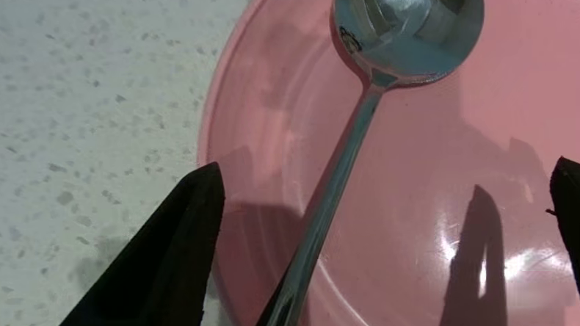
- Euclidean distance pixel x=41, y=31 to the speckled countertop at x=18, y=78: 0.019m
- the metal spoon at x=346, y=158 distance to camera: 0.155m
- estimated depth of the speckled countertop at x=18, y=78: 0.186m
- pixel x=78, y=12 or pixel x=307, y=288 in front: pixel x=307, y=288
